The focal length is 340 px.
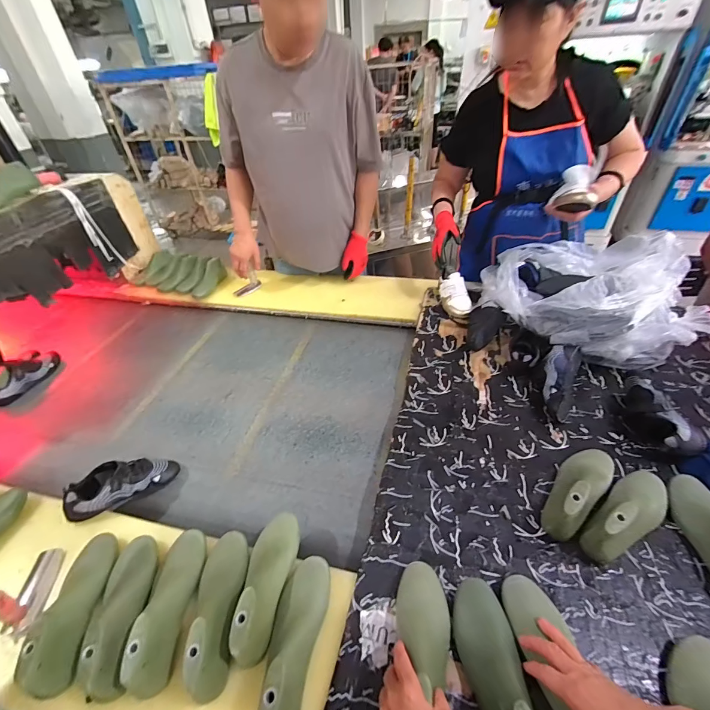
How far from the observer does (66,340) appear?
47.05 inches

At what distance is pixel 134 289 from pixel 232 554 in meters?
1.168

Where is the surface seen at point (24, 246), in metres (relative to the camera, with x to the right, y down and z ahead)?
(-0.979, -0.322, 1.013)

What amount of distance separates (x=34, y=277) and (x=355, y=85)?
111.4 cm

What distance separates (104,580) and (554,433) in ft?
2.916

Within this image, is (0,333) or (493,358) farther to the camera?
(0,333)

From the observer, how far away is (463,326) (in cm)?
104.1

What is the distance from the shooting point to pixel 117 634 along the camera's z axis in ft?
1.538

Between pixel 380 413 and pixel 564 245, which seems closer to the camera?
pixel 380 413

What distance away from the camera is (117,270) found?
1.308 metres

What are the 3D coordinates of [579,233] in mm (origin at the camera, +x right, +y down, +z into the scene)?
(733, -397, 1114)

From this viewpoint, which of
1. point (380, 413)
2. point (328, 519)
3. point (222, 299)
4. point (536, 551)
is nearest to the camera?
point (536, 551)

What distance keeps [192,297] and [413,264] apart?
53.66 inches

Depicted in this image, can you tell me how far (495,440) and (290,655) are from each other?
1.740 feet

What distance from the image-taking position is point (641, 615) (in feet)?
1.673

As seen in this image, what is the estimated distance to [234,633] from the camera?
45.8 cm

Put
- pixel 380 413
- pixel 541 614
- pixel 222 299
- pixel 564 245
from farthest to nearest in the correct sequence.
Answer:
pixel 222 299 > pixel 564 245 > pixel 380 413 > pixel 541 614

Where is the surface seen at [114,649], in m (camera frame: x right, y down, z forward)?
(-0.322, 0.394, 0.457)

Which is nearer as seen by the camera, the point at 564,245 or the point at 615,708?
the point at 615,708

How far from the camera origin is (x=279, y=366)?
1.040m

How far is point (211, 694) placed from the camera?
1.467 ft

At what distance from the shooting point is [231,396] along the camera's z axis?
960 mm

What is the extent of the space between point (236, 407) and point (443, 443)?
54.9 centimetres
